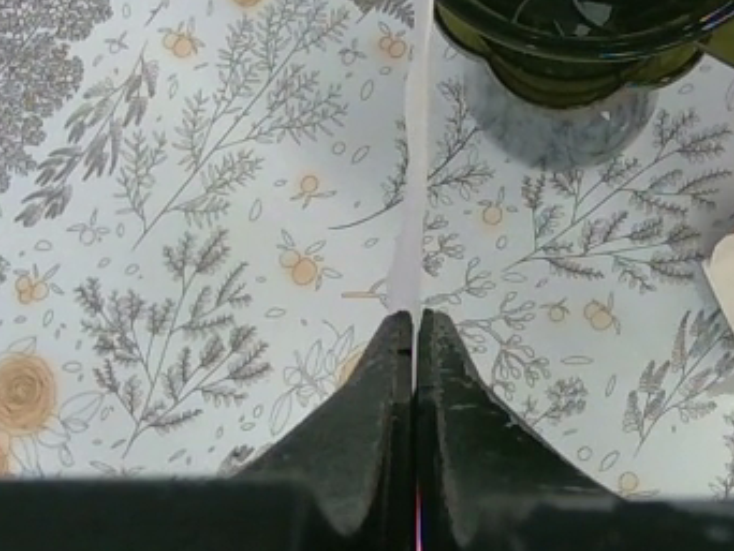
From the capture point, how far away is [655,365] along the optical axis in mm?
375

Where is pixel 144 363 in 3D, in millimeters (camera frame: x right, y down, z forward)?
(-108, 42, 423)

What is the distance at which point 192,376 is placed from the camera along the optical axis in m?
0.418

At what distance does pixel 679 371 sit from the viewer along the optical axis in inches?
14.69

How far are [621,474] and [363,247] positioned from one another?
157 millimetres

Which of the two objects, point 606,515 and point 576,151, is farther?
point 576,151

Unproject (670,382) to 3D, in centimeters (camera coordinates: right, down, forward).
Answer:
(13.7, 4.8, 37.4)

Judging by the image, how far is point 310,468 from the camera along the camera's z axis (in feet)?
0.270

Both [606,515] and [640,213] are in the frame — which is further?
[640,213]

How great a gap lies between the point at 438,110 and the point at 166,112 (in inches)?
5.42

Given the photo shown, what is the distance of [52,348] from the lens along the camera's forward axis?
0.432 meters

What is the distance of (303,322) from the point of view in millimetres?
408

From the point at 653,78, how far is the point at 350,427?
0.199m

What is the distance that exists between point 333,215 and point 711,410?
7.71 inches

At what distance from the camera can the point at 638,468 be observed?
0.375 m

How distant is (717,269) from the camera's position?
0.357 m

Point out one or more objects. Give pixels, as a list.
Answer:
- white coffee filter (419, 93)

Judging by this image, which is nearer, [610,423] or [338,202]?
[610,423]
